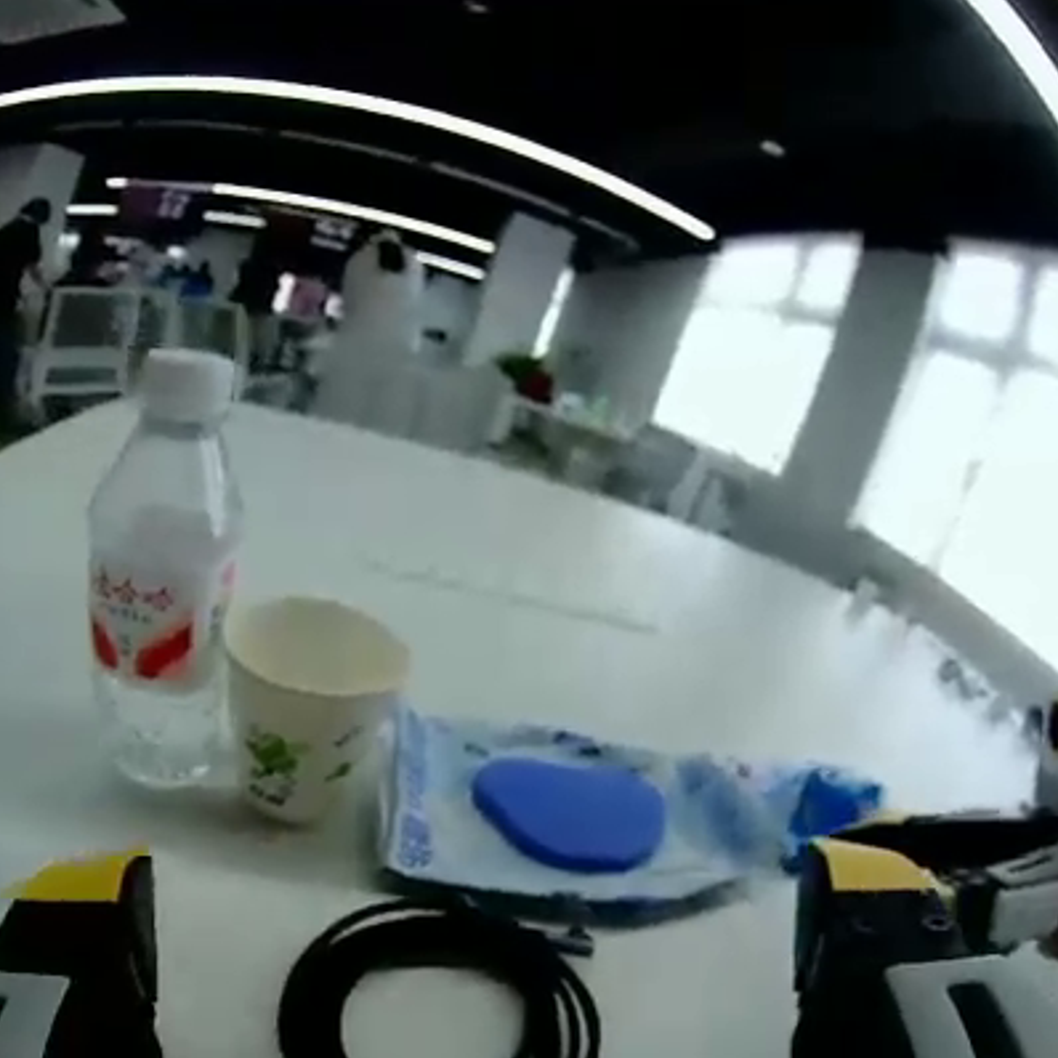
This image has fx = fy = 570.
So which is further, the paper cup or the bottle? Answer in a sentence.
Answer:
Of the paper cup and the bottle, the camera is farther from the paper cup.
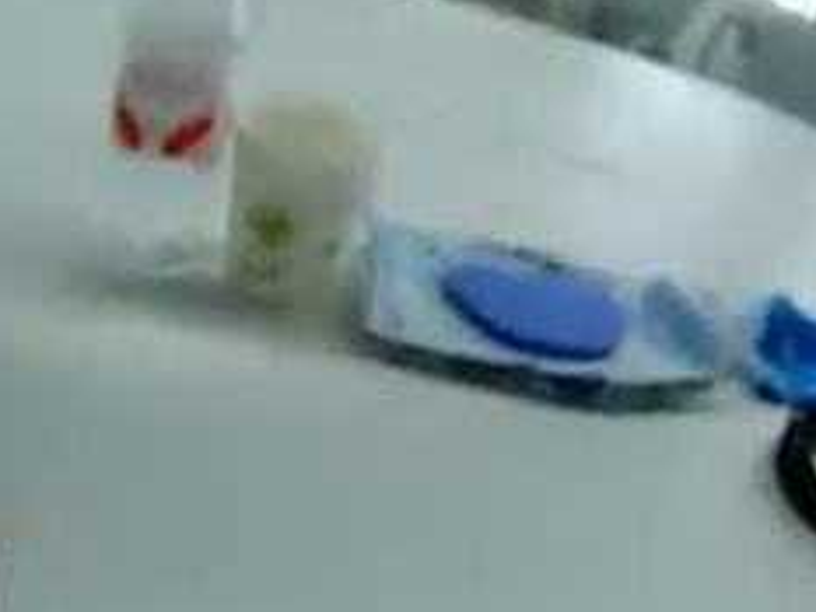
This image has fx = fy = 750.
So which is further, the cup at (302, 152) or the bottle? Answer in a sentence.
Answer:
Of the cup at (302, 152) and the bottle, the camera is farther from the cup.
